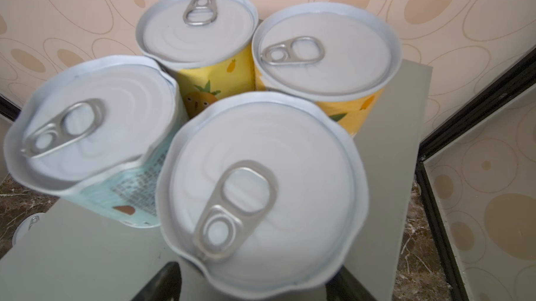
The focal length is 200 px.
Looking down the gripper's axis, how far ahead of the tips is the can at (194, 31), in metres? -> 0.080 m
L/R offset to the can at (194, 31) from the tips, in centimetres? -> 3.4 cm left
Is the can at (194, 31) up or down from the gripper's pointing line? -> up
